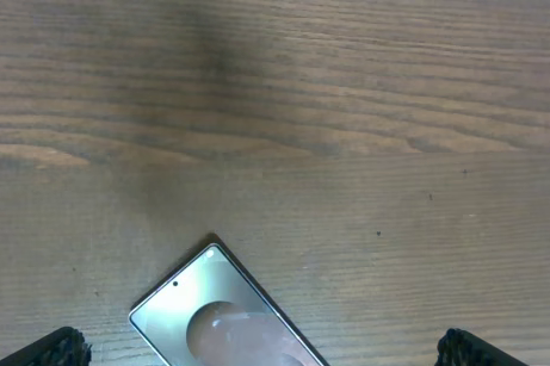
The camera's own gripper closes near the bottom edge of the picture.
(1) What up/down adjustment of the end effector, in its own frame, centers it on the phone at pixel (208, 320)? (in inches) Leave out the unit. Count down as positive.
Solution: 4.1
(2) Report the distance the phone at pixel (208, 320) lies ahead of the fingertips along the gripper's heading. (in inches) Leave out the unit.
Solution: 5.2
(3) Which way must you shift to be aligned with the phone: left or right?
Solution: left
